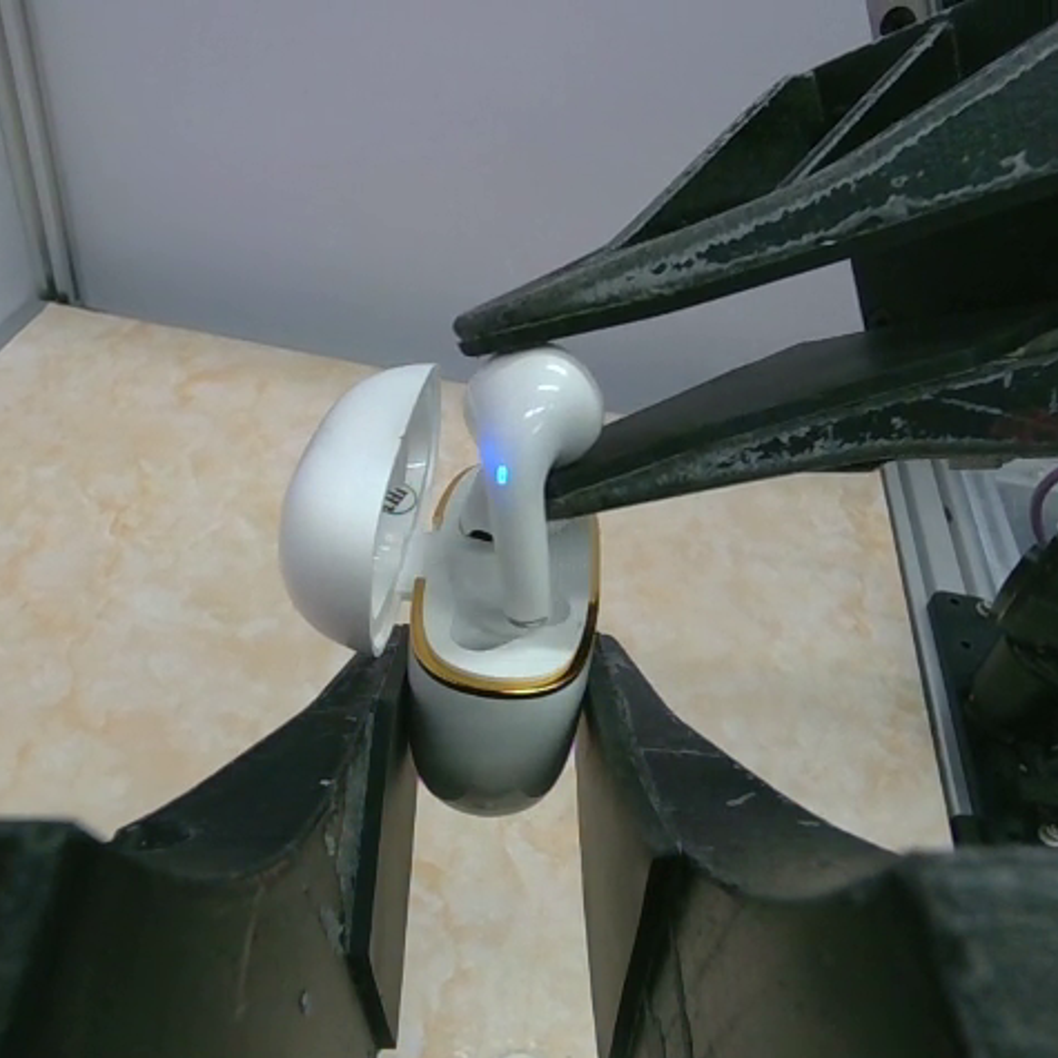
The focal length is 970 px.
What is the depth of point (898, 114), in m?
0.128
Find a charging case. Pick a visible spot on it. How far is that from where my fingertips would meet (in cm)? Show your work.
Where the fingertips would meet: pixel (492, 659), depth ~ 14.9 cm
Charging case: pixel (381, 569), depth ~ 11.5 cm
Ahead = object depth - fingertip depth = 11.5 - 14.9 = -3.4 cm
Right of the fingertips ~ -1.3 cm
Down from the fingertips ~ -1.5 cm
Total distance = sqrt(ahead**2 + right**2 + down**2) = sqrt((-3.4)**2 + (-1.3)**2 + (-1.5)**2) = 3.9 cm
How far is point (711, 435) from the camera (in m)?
0.107
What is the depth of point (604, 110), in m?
0.698
